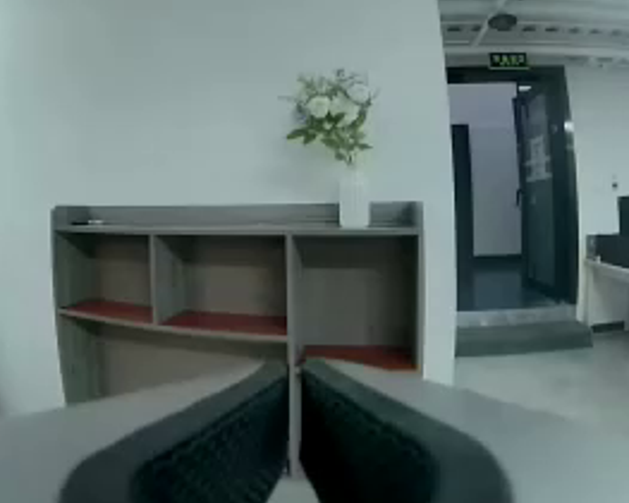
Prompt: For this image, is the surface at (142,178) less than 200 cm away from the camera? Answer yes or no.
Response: Yes.

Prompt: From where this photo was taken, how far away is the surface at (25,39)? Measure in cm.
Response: 90 cm.

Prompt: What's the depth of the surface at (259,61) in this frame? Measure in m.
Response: 0.80 m.

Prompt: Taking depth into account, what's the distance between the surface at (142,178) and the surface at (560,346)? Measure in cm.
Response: 366 cm.

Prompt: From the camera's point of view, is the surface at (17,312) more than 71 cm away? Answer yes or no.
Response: Yes.

